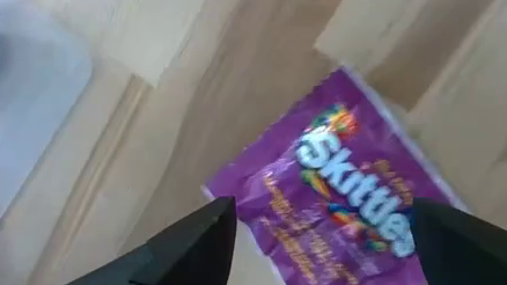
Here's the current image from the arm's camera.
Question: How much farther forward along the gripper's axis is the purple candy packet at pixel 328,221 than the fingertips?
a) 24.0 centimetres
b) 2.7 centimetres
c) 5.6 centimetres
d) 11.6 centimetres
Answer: b

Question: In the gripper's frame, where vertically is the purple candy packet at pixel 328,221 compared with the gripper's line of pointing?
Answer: 1.8 centimetres down

